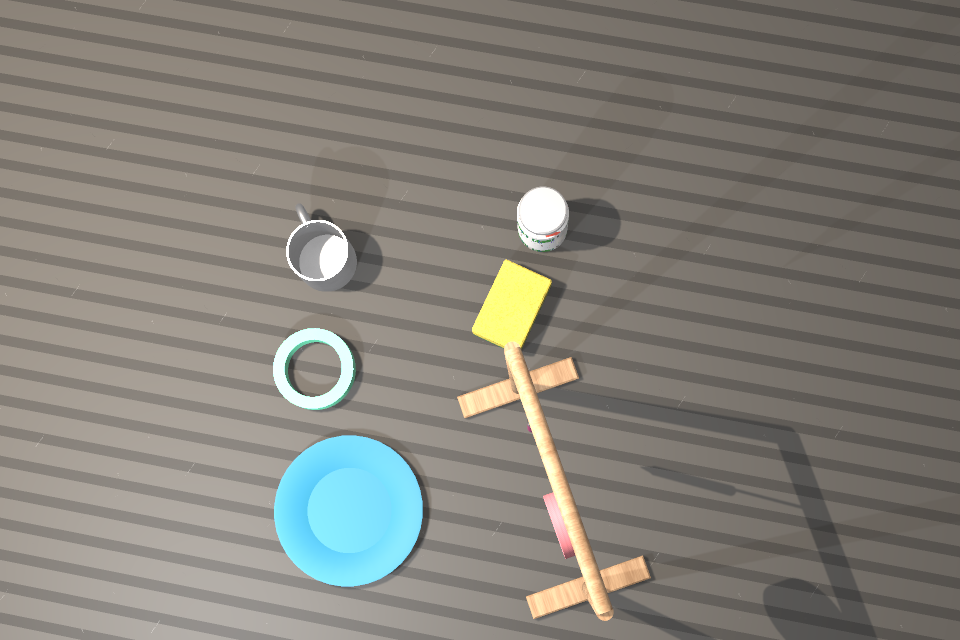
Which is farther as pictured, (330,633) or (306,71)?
(306,71)

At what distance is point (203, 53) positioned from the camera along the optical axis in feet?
5.913

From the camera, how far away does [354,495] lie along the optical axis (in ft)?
5.577

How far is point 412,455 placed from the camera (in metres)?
1.708

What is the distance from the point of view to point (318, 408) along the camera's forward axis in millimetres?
1703

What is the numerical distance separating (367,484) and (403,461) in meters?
0.058

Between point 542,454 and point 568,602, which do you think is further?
point 568,602

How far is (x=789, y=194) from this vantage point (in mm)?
1737

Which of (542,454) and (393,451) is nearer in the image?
(542,454)

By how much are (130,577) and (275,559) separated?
0.193 metres

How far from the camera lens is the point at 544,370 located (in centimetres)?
170.5

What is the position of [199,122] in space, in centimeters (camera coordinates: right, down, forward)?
(-38.8, -27.3, 178.8)

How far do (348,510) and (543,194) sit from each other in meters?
0.485

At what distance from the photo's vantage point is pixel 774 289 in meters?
1.720

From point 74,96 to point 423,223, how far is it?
0.523m

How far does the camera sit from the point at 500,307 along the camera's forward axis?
169.6cm

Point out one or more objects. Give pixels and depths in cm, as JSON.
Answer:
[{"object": "plate", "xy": [348, 510], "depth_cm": 169.7}]

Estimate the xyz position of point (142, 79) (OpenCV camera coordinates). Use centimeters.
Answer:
(-47.0, -33.5, 180.1)
